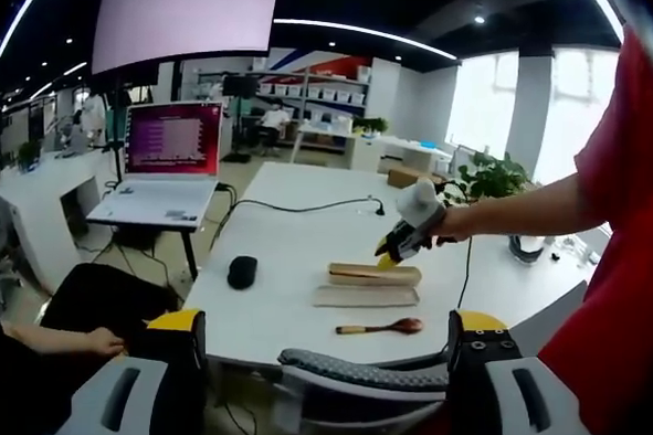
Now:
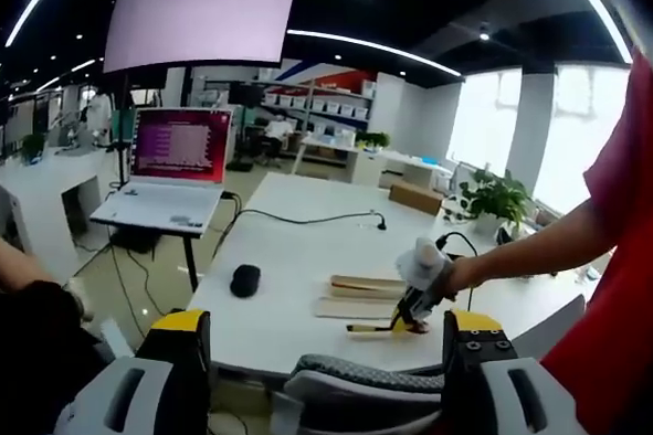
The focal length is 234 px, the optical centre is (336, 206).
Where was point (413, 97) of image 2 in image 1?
[410, 82]
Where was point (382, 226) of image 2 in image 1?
[381, 212]
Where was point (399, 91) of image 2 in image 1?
[395, 75]
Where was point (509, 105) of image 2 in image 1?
[507, 88]
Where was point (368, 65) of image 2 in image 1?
[363, 51]
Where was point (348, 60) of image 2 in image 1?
[342, 46]
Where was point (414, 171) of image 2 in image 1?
[413, 156]
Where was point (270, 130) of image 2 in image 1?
[266, 120]
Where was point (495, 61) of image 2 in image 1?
[491, 44]
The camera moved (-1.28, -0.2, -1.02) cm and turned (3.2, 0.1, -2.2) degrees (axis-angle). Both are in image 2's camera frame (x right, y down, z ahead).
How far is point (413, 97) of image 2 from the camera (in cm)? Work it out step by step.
Same point in image 1: (410, 82)
Lens distortion: too large to triangulate
Depth by eye ≈ 573.6 cm
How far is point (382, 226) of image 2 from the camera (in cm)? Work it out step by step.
Same point in image 1: (381, 212)
Lens distortion: small
With the camera's turn undone = (381, 212) rotated by (-3.2, -0.1, 2.2) degrees = (380, 227)
Parallax in x = 380 - 382 = -2 px, too small to triangulate
Depth by eye ≈ 90.6 cm
